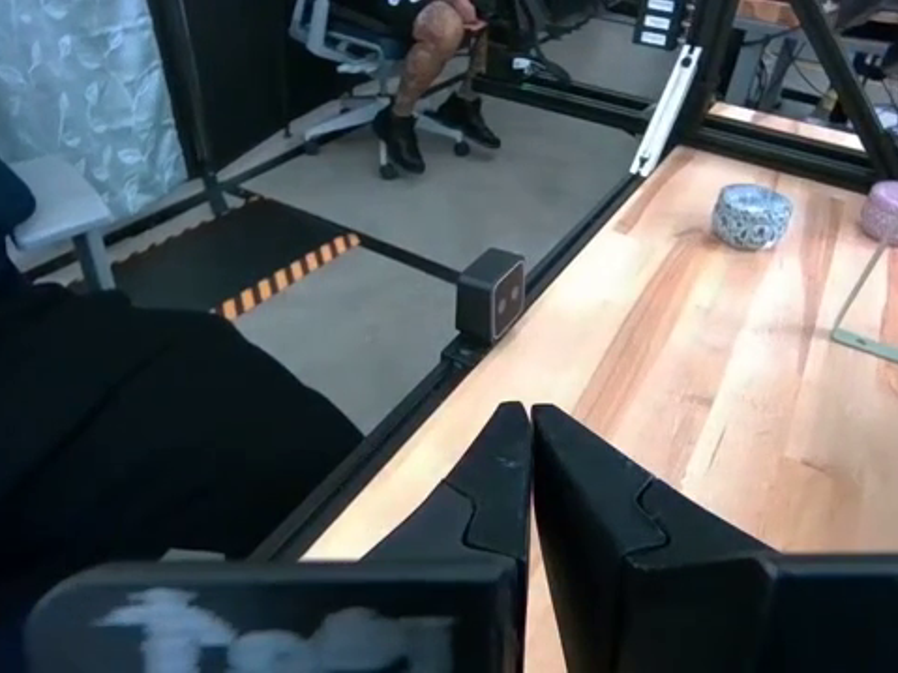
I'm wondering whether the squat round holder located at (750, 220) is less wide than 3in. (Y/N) Y
